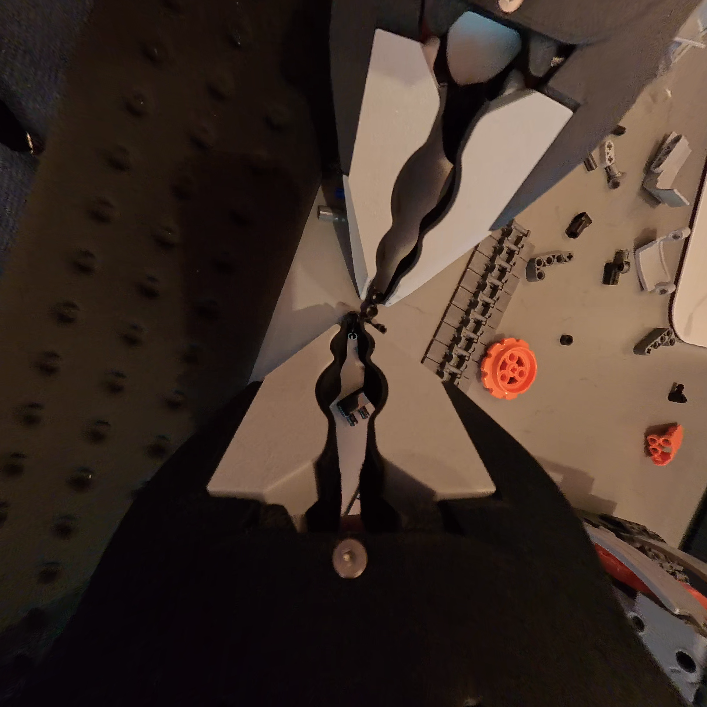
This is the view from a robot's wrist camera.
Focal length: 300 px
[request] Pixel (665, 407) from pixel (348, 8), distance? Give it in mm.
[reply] 342
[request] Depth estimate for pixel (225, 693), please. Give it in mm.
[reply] 37
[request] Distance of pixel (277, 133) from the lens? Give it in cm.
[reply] 13.0
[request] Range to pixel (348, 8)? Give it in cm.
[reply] 8.4
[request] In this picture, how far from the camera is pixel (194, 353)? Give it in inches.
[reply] 5.2
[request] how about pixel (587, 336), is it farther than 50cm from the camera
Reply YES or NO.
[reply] NO.
